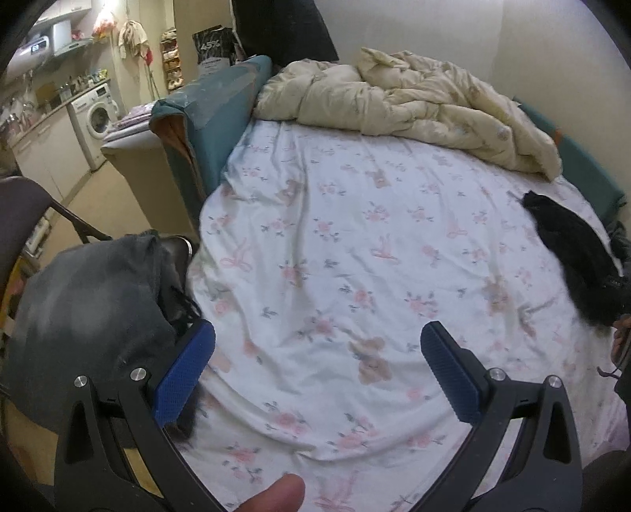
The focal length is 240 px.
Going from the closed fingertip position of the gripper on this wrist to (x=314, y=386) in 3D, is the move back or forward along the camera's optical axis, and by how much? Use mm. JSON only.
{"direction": "forward", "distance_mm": 115}

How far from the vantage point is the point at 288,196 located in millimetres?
435

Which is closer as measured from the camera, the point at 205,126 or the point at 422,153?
the point at 205,126

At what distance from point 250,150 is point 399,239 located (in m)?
0.381

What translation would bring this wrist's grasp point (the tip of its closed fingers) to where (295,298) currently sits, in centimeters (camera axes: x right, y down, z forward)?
(-2.7, 2.4, 18.2)

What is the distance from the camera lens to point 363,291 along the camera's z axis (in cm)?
33.0

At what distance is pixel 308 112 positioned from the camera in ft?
2.034

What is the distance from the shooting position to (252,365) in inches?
9.73

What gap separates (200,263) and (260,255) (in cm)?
9.5

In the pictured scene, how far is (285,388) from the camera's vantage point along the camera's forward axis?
239 mm

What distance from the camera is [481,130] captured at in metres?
0.559

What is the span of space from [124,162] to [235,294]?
2.057 ft

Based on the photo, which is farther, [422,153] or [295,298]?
[422,153]

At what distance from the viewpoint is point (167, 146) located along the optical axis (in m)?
0.320

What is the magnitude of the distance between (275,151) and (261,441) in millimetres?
550

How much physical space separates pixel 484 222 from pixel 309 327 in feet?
1.397

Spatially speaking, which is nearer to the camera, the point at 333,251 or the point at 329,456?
the point at 329,456

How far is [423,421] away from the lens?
0.212 metres

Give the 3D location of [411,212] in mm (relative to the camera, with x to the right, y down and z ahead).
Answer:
(182, -80, 439)

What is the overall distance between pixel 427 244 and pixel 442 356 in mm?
344

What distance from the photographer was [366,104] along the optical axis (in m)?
0.574

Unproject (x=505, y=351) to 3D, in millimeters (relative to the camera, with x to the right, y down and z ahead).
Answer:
(286, 149, 262)

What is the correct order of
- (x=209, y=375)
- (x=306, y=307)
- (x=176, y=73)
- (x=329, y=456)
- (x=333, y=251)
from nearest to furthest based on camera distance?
(x=329, y=456), (x=209, y=375), (x=306, y=307), (x=333, y=251), (x=176, y=73)

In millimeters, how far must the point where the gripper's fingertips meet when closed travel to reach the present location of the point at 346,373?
168

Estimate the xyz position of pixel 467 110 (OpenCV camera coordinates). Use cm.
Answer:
(48.7, -46.3, 56.9)

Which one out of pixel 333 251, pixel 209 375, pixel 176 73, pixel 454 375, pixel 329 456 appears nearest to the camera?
pixel 454 375

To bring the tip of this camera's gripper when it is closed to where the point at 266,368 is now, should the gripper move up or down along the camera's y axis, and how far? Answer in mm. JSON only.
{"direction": "down", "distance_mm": 96}
